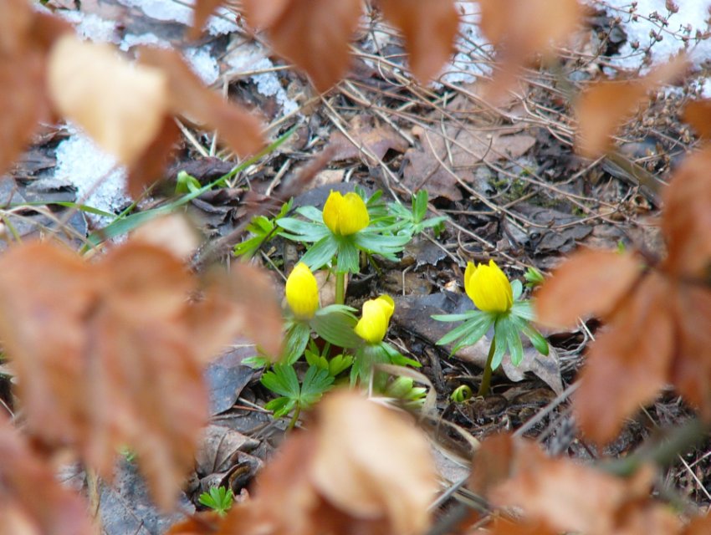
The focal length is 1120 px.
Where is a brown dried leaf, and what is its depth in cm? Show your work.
Location: (626, 361)
Edge pixels: (591, 438), (663, 277)
Span in the image = √((663 - 591)² + (438 - 277)²) = 176 px
True span ≈ 6.4 cm
Depth = focal length · true span / span in the image = 1120 · 6.4 / 176 = 40.7 cm
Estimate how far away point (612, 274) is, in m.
0.400
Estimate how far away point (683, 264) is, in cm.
40.0
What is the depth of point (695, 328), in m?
0.406
